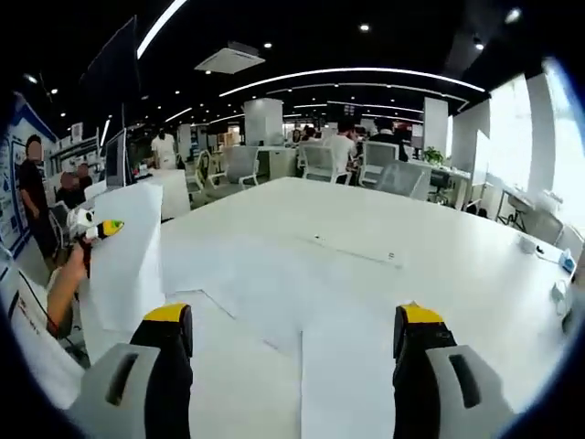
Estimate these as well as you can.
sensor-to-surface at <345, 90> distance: 485 cm
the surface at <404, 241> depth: 47 cm
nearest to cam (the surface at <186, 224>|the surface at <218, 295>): the surface at <218, 295>
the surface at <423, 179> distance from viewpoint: 238 cm
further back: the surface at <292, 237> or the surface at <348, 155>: the surface at <348, 155>
